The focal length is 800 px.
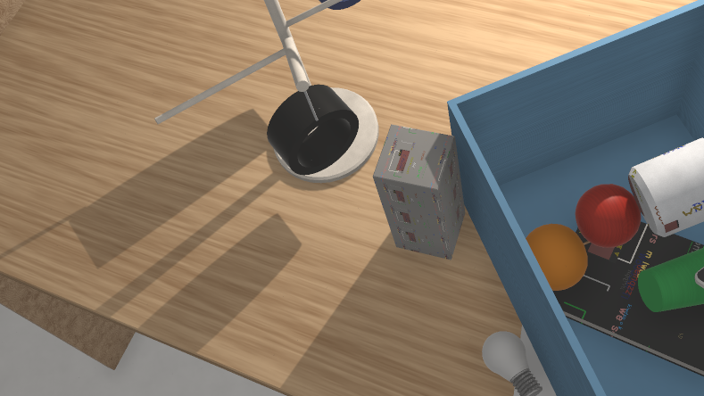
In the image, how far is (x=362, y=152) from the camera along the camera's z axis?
1071mm

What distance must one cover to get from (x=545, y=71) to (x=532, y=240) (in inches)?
7.36

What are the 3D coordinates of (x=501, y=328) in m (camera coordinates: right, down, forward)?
(0.176, 0.153, 0.944)

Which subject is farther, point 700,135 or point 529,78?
point 700,135

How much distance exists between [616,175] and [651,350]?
226 millimetres

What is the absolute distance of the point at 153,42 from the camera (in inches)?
49.09

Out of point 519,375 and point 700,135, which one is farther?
point 700,135

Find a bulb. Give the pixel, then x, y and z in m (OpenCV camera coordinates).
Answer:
[510,362], at (0.174, 0.180, 0.881)

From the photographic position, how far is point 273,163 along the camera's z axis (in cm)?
110.6

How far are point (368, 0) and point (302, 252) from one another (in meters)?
0.413

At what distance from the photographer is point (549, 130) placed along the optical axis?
0.948 metres

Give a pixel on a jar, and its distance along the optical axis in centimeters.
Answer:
(690, 184), 79.1 centimeters

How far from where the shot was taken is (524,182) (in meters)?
1.021

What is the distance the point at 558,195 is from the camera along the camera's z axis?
1004 mm

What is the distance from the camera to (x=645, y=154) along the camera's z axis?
3.305 ft

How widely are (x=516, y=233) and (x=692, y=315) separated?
0.904 ft

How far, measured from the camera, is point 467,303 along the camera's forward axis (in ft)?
3.167

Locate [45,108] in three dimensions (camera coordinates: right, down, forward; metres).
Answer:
(-0.467, -0.137, 1.226)

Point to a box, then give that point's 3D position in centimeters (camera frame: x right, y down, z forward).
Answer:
[421,190], at (7.3, -0.8, 84.1)
